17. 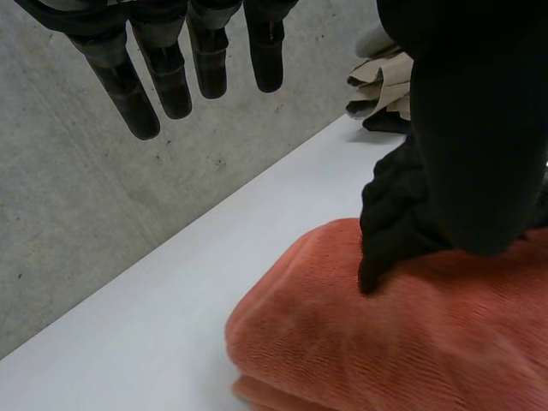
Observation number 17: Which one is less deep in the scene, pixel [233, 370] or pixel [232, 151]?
Pixel [233, 370]
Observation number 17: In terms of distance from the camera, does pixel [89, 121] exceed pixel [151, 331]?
Yes
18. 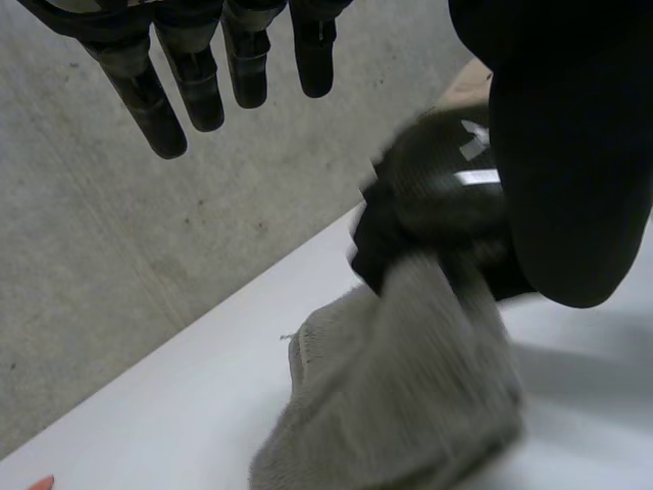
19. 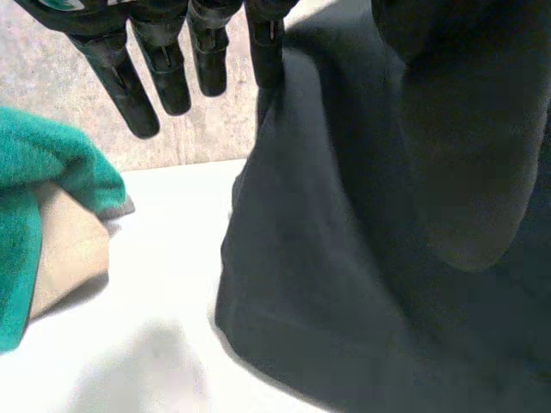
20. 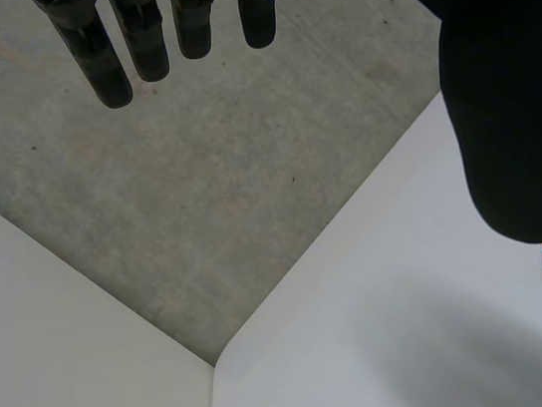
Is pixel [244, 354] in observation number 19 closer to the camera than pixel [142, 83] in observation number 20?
Yes
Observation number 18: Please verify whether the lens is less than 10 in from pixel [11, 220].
No
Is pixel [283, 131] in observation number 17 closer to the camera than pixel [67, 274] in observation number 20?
No
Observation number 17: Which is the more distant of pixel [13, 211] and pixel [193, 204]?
Pixel [193, 204]
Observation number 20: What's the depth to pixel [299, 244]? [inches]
27.9 in
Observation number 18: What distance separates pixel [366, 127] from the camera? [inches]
35.1 in
